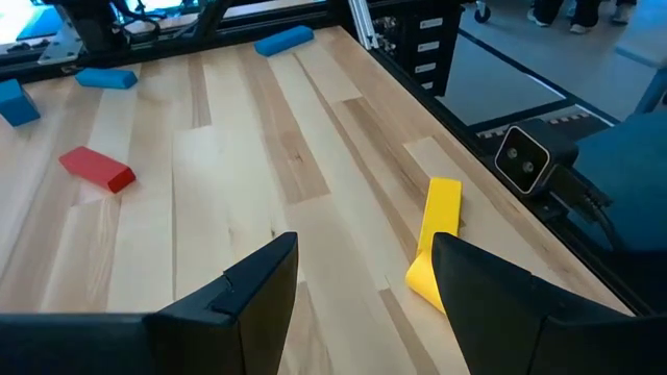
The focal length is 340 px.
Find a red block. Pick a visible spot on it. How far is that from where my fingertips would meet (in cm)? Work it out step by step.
Where the fingertips would meet: at (368, 249), depth ≈ 11.0 cm
Red block: at (84, 161), depth ≈ 31.7 cm
Forward = object depth − fingertip depth = 31.7 − 11.0 = 20.7 cm
Right of the fingertips ≈ -24.9 cm
Down from the fingertips ≈ -4.6 cm
Distance = √(forward² + right² + down²) = √(20.7² + (-24.9)² + (-4.6)²) = 32.7 cm
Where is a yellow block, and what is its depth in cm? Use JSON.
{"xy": [445, 189], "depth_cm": 26.8}
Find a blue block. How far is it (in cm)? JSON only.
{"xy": [297, 35], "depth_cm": 50.8}
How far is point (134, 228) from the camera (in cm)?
27.4
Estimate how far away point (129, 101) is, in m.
0.42
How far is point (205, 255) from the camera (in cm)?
25.3
